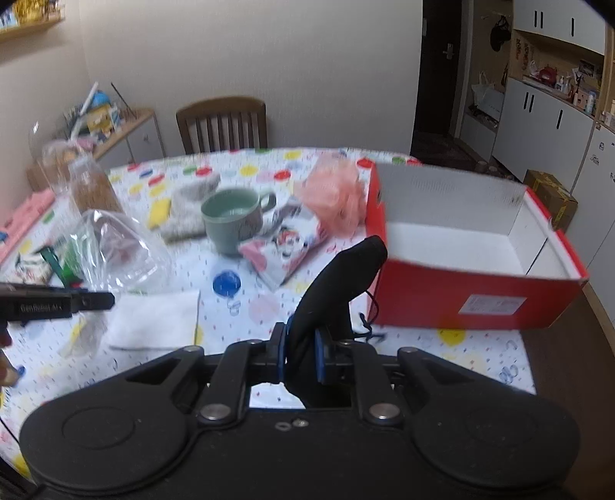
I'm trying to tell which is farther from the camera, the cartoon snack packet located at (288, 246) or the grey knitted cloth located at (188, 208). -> The grey knitted cloth.
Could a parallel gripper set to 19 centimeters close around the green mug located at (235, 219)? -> Yes.
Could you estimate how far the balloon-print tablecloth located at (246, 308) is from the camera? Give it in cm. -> Roughly 33.6 centimeters.
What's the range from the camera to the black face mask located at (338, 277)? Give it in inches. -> Roughly 5.2 inches.
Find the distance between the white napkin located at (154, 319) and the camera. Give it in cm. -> Roughly 32.0 centimeters.
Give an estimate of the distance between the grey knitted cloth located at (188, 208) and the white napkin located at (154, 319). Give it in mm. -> Roughly 197 millimeters.
